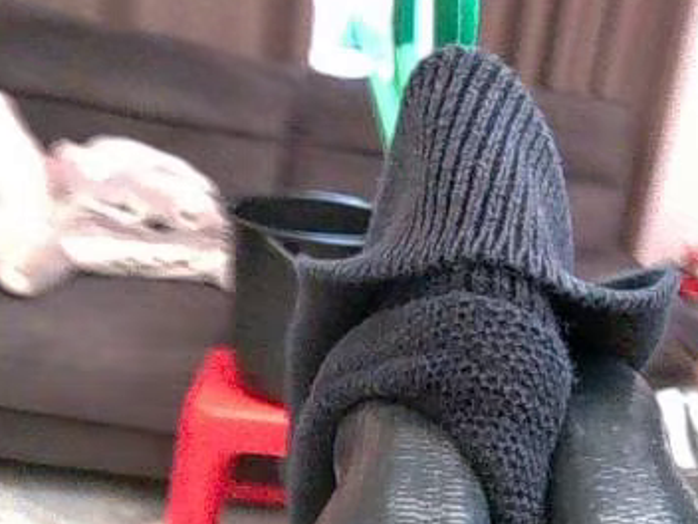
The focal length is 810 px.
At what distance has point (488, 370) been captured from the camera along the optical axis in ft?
0.240

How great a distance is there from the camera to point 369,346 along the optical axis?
8.5 cm

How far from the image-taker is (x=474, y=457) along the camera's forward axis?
0.069 metres

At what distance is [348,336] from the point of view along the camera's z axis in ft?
0.302

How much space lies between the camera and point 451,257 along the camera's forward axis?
0.273ft

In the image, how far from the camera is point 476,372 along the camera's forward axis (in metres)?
0.073

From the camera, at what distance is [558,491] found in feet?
0.218

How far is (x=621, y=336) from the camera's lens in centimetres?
8.5
